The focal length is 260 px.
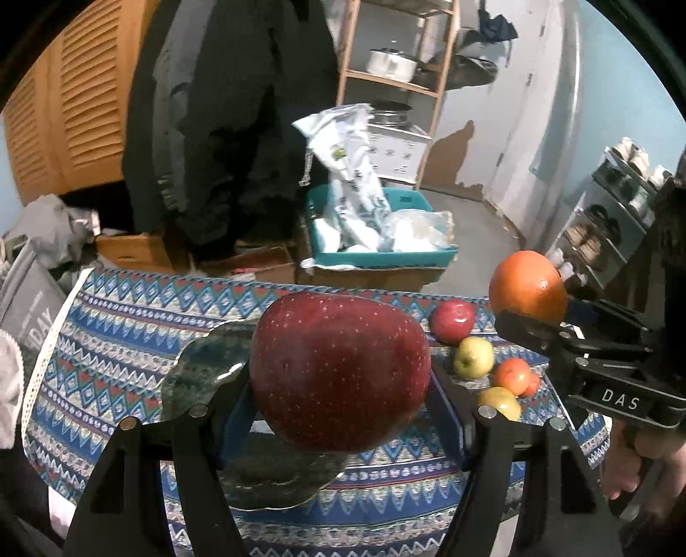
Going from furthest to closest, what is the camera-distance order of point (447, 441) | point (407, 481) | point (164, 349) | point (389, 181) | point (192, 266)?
point (192, 266) > point (389, 181) > point (164, 349) > point (407, 481) > point (447, 441)

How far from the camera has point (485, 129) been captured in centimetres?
131.4

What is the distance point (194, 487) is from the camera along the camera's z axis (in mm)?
42

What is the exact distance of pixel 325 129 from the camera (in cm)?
45.0

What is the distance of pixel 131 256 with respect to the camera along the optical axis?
0.688m

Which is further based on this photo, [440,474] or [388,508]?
[440,474]

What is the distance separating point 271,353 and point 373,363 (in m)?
0.031

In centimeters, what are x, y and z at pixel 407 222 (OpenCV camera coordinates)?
(16.0, -16.0, 60.5)

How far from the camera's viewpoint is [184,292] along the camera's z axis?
0.382 metres

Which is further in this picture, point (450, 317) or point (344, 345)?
point (450, 317)

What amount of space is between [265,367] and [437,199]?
5.900 feet

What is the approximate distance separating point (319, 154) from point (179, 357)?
0.427 meters

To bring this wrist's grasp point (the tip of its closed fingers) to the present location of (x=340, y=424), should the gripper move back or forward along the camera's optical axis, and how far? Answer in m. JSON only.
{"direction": "back", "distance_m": 0.057}

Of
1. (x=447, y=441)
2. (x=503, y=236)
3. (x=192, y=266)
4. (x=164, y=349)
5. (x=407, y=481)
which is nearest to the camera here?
(x=447, y=441)

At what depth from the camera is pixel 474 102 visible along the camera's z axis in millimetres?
1172

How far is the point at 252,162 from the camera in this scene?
545 millimetres

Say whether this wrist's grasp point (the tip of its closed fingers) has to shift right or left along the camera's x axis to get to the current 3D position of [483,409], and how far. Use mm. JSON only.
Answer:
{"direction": "right", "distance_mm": 47}

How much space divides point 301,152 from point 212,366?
0.457 metres

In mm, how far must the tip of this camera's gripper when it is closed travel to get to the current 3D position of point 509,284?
108

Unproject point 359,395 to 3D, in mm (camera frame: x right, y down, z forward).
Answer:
(5, 31, 73)

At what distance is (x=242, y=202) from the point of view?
0.610 m

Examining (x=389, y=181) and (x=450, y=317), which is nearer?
(x=450, y=317)

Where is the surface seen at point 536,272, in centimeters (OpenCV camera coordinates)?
(11.9, -1.0, 12.8)

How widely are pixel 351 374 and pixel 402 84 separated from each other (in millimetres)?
799

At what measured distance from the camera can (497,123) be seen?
4.152 feet

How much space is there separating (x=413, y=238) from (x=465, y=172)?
1.383m

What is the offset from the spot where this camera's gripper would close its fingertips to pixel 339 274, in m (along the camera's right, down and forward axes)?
(-0.003, -0.068, 0.444)
